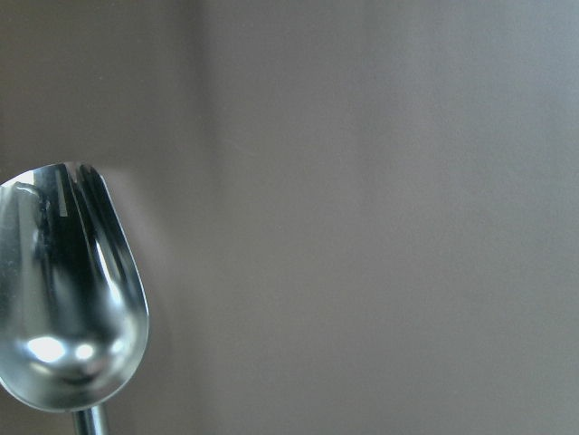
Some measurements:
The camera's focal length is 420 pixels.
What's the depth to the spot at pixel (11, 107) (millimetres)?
Approximately 261 millimetres

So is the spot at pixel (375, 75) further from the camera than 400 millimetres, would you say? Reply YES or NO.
NO

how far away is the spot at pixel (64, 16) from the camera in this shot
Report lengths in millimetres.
Approximately 256 millimetres

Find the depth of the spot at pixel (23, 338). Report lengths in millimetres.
Approximately 245 millimetres

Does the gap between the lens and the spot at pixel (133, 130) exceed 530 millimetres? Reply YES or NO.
NO

